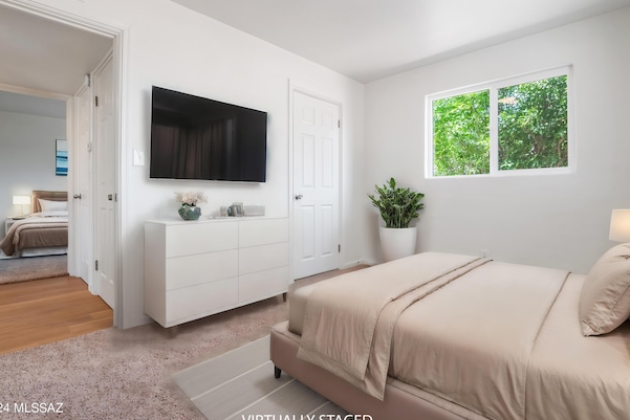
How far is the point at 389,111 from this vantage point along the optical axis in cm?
423

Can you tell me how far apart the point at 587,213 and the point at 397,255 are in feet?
5.82

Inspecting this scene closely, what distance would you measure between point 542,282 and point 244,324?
1956 millimetres

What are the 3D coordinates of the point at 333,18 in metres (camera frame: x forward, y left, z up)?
(2.78, -0.16, 1.67)

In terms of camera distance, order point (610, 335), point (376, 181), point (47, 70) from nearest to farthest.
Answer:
point (610, 335)
point (47, 70)
point (376, 181)

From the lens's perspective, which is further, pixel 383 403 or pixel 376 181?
pixel 376 181

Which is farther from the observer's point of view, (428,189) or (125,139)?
(428,189)

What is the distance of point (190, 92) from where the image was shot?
2667 mm

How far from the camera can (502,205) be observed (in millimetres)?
3368

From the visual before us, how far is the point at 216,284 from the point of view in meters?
2.43

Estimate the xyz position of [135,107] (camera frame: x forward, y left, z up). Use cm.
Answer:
(239, 136, 78)

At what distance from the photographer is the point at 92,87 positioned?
3.14 m

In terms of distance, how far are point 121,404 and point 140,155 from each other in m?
1.67

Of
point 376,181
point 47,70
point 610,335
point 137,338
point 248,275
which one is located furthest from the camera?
point 376,181

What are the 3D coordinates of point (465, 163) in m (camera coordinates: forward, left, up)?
(3.74, -1.73, 0.53)

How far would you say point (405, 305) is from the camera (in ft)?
4.40

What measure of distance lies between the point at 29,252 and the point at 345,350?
18.4 feet

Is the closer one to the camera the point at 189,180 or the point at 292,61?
the point at 189,180

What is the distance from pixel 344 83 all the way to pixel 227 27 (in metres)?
1.75

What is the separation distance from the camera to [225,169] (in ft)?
9.40

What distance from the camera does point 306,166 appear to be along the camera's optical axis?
374cm

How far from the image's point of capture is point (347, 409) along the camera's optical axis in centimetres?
139

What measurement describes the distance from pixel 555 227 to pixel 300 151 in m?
2.62
